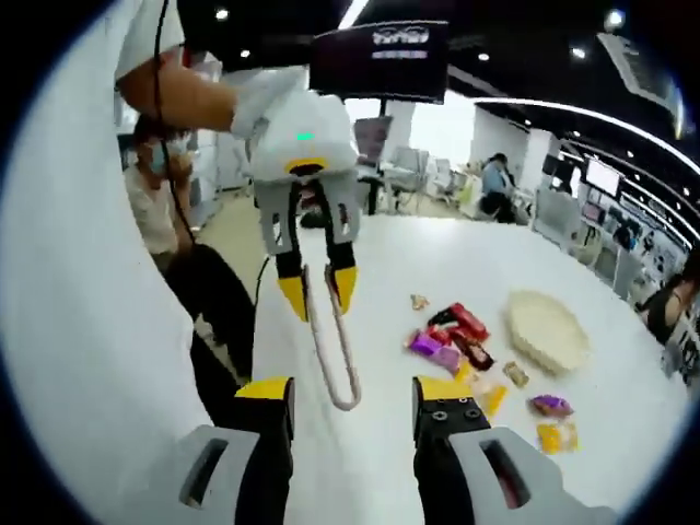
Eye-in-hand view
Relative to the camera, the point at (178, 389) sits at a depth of 13.7 centimetres.
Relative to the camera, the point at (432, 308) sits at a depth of 36.5 centimetres.
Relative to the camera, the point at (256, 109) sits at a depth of 10.2 centimetres.
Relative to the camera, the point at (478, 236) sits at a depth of 69.7 centimetres.
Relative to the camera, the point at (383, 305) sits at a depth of 36.5 centimetres.
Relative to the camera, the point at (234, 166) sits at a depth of 350.7 centimetres.
